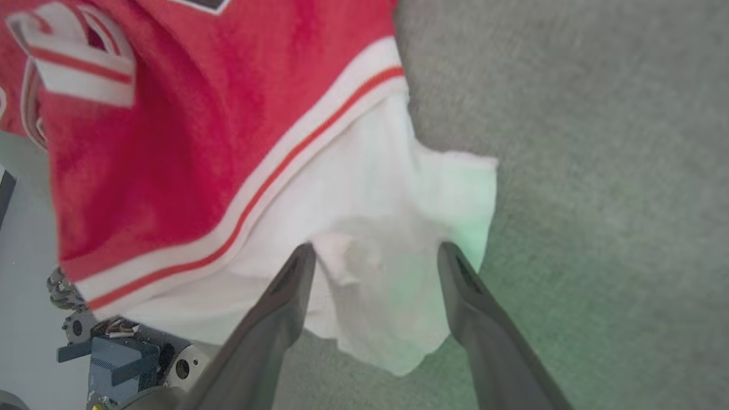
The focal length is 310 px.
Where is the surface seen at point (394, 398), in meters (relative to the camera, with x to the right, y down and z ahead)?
(0.014, 0.090, 0.137)

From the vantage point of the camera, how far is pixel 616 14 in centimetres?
12.0

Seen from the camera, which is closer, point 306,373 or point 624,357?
point 624,357

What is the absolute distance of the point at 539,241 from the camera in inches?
4.72

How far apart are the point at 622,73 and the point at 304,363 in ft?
0.620

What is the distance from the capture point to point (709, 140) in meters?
0.107

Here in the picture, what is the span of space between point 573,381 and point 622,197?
0.074m

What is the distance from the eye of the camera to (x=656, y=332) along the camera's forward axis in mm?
106

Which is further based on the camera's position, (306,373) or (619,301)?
(306,373)

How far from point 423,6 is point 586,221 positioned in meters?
0.116

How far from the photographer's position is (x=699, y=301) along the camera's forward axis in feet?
0.336

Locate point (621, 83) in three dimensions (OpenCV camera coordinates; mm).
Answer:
(100, -47, 117)

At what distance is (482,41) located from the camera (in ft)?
0.437

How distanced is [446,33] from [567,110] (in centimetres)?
6.1

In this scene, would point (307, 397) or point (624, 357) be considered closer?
point (624, 357)

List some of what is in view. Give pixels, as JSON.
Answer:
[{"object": "white sleeve", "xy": [375, 212]}]

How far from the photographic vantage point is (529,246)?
0.121 meters

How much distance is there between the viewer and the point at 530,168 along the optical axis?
0.123m
